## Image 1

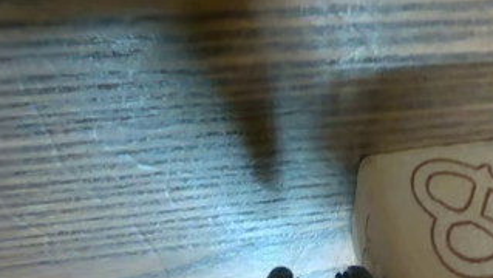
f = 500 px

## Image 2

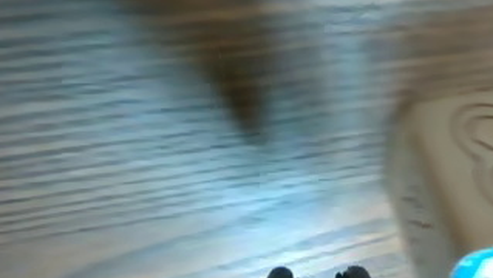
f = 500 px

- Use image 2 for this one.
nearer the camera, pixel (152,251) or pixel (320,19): Pixel (320,19).
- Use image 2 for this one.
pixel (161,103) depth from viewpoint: 80 mm.
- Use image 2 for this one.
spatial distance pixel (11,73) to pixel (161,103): 21 mm.
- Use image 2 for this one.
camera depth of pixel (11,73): 73 mm.
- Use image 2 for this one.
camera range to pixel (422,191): 85 mm.
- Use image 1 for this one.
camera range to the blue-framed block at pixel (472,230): 79 mm.
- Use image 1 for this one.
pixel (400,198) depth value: 84 mm.
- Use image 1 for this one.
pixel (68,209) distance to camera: 94 mm.
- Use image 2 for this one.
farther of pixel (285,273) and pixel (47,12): Pixel (285,273).
